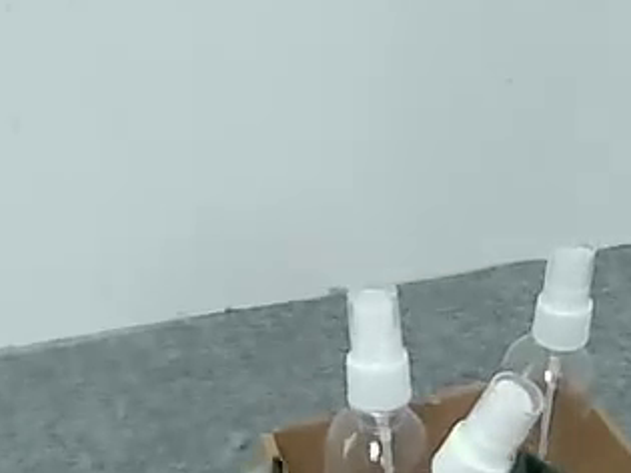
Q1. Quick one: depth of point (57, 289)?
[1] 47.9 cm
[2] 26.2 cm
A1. 1

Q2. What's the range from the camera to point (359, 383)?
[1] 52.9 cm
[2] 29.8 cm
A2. 2

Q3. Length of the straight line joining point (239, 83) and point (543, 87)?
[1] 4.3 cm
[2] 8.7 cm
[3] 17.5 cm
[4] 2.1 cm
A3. 3

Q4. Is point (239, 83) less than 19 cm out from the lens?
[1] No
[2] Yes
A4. 1

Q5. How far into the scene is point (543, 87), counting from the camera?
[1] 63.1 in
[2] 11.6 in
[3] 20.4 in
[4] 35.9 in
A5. 3

